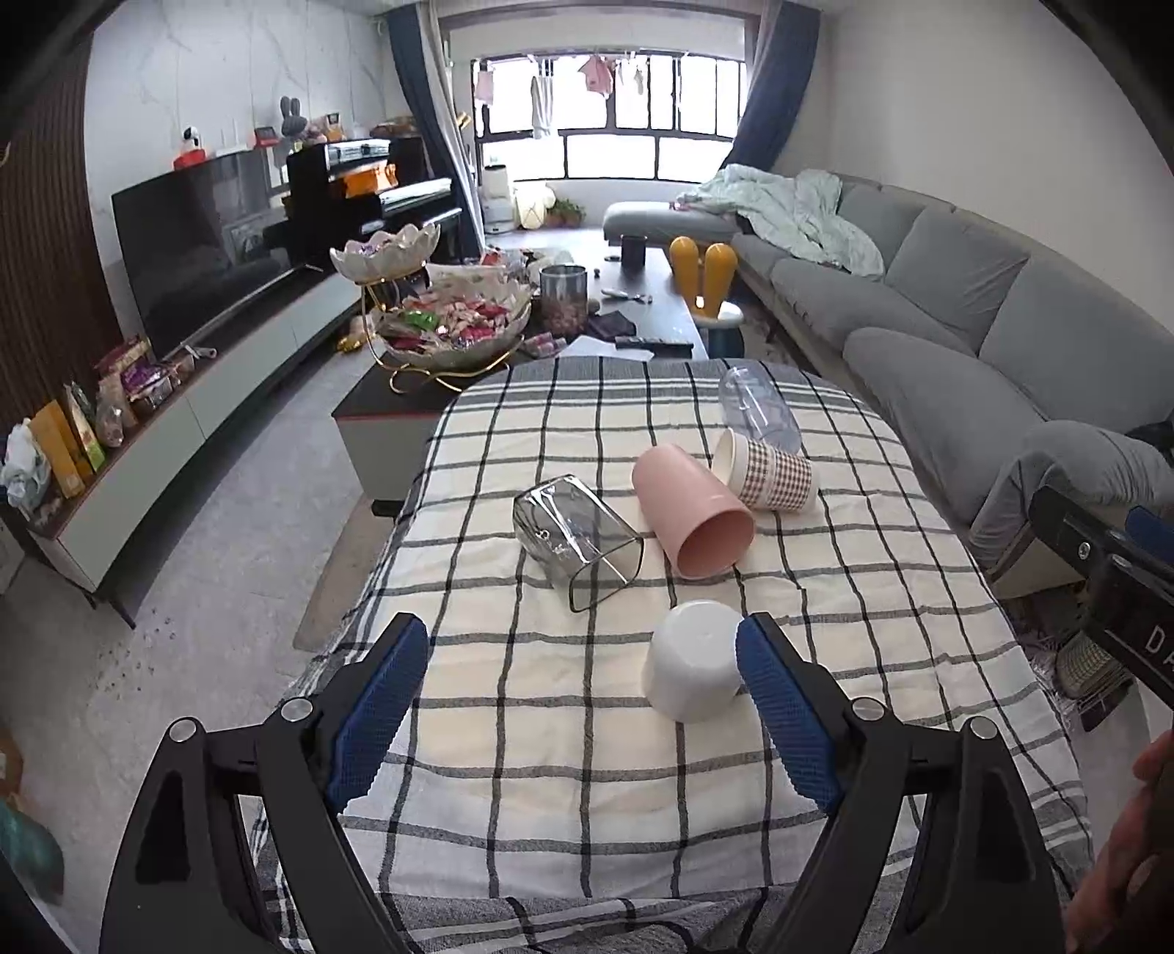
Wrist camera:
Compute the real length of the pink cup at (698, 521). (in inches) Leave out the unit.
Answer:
4.7
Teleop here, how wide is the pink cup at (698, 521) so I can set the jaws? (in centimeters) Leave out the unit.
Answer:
6.7
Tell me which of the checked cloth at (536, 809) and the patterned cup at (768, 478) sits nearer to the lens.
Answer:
checked cloth
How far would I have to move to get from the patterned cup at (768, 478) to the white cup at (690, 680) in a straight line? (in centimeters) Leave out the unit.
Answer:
20.7
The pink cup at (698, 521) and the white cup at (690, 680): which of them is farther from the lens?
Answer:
pink cup
